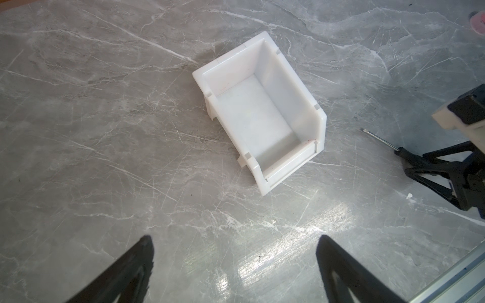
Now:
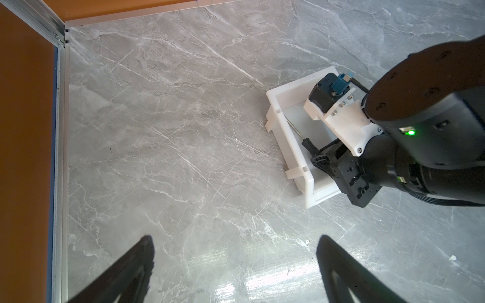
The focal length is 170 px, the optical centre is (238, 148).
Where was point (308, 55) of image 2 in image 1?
[241, 21]
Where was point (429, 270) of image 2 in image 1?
[390, 214]
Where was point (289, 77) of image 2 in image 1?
[225, 49]
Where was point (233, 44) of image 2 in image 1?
[153, 21]
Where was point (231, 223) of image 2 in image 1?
[189, 226]
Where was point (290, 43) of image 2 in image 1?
[220, 9]
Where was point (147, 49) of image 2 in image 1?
[43, 45]
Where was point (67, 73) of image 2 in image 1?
out of view
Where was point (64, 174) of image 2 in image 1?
out of view
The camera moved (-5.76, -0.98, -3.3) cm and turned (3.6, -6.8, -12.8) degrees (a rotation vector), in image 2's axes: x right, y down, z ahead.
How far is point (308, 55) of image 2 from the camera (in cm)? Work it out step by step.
In image 1: (241, 21)
Lens distortion: small, but non-square pixels can throw off triangulation
Depth ~ 37.1 cm
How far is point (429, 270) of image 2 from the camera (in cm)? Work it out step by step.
In image 1: (390, 214)
Lens distortion: small, but non-square pixels can throw off triangulation
Depth ~ 28.1 cm
